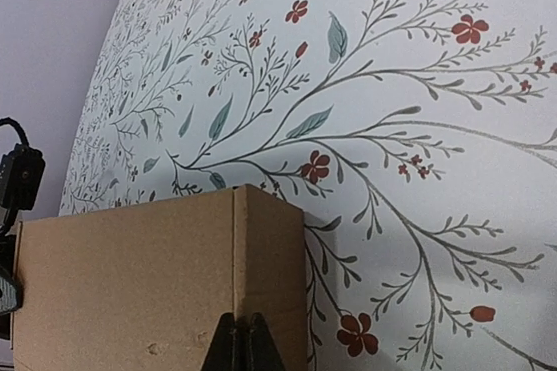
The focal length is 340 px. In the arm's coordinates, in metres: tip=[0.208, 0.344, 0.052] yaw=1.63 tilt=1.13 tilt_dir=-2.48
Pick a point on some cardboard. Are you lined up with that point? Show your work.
Cardboard: pixel (129, 287)
Going straight down, the gripper lands at: (242, 326)
Error right in the image ~ -0.051 m
Error up in the image ~ 0.011 m
Image right, in the arm's axes = (cos(yaw), sin(yaw)) = (cos(1.63), sin(1.63)) = (-0.059, 0.998)
Image up, in the arm's axes = (-sin(yaw), cos(yaw)) = (-0.998, -0.059)
Move = error right * image right + error up * image up = -0.051 * (-0.059, 0.998) + 0.011 * (-0.998, -0.059) = (-0.008, -0.052) m
Target = tip + move = (0.208, 0.344) + (-0.008, -0.052) = (0.200, 0.292) m
Distance to move = sqrt((-0.008)**2 + (-0.052)**2) = 0.053 m
Lined up (within 0.02 m)? 0.053 >= 0.02, so no
